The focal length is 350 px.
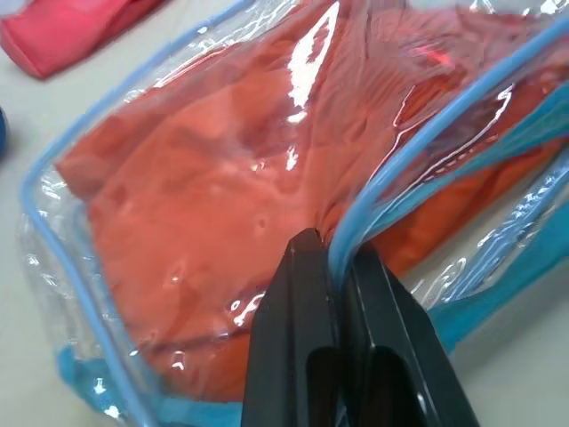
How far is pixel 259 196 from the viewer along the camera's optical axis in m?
0.130

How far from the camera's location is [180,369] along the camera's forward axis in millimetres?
101

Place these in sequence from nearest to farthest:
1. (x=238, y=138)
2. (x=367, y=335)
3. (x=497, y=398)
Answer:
(x=367, y=335), (x=497, y=398), (x=238, y=138)

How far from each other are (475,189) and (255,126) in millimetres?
85

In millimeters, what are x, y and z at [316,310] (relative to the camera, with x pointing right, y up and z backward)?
(6, -17, -63)

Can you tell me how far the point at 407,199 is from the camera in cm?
7.7

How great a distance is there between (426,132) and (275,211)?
60 mm

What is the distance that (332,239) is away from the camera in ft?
0.241

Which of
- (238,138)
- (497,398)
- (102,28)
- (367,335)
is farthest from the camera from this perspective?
(102,28)

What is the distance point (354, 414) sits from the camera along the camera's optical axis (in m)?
0.064

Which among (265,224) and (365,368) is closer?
(365,368)

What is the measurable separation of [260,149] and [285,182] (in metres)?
0.021

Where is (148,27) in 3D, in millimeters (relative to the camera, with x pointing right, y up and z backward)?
(-169, 235, -433)

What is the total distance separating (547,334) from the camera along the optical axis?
0.102m

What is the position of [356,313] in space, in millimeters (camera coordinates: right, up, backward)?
(13, -18, -65)

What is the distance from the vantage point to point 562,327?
0.334ft

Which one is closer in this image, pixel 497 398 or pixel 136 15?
pixel 497 398

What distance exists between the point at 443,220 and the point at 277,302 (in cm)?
5.8

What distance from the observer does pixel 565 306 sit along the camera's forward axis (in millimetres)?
103

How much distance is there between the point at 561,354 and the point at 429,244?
5.0cm

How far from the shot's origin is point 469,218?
103 mm

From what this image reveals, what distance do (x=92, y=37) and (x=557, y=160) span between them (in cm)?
50.2
